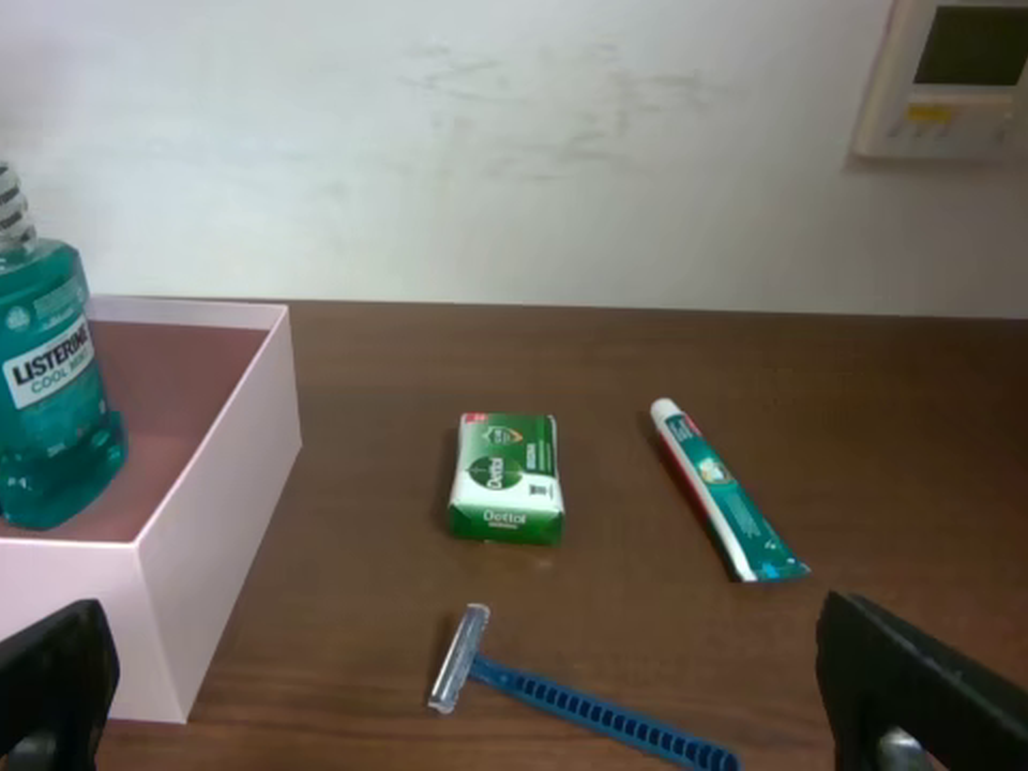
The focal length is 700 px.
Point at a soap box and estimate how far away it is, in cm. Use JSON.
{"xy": [504, 495], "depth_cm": 34.7}
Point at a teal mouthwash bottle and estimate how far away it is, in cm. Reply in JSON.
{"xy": [5, 300], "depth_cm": 30.1}
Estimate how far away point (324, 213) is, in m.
0.59
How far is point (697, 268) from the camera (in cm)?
61.1
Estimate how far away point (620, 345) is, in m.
0.56
